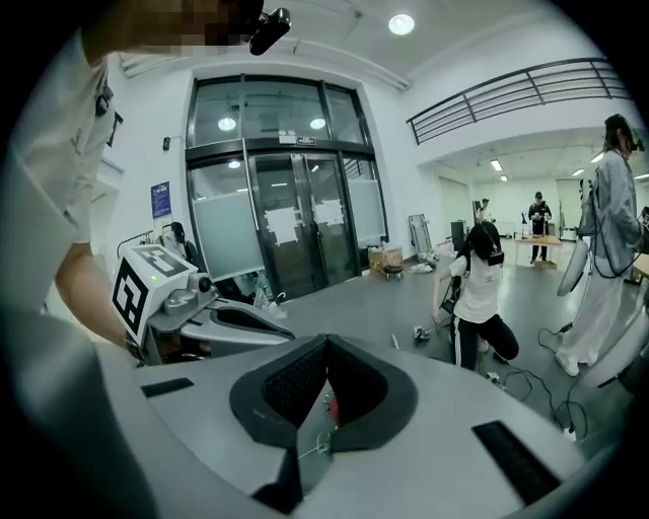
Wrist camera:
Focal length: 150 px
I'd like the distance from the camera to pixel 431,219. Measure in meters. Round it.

3.8 meters

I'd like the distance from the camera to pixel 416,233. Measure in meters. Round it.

3.3 meters

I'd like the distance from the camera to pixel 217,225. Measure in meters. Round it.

2.0 meters

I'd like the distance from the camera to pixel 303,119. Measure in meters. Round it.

2.5 meters

